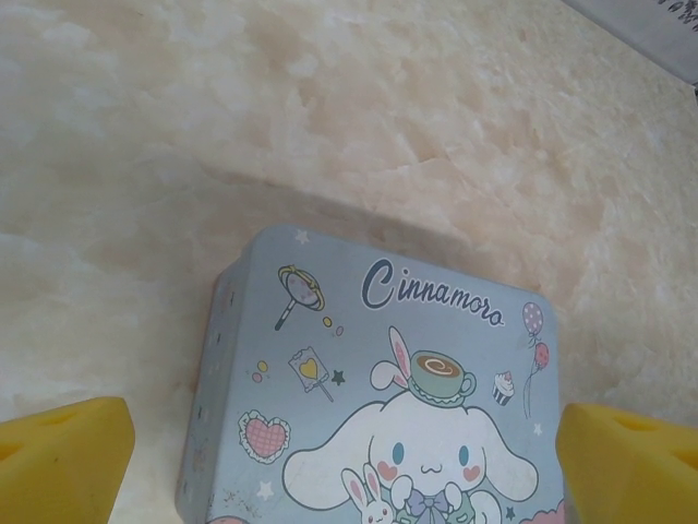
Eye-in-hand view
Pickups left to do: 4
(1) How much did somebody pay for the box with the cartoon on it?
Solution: I can't tell what it cost from the photo.
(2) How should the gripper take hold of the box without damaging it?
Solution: Grip it gently by two opposite sides, without squeezing hard enough to dent it.
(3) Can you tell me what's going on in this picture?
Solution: A pale blue box decorated with a white, long-eared cartoon character sits on a cream marbled surface, between two yellow gripper fingers.
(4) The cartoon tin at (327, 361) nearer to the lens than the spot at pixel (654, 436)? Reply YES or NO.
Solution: NO
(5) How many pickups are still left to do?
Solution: There are 4 pickups left to do.
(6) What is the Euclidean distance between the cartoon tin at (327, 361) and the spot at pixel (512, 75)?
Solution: 35.7 centimeters
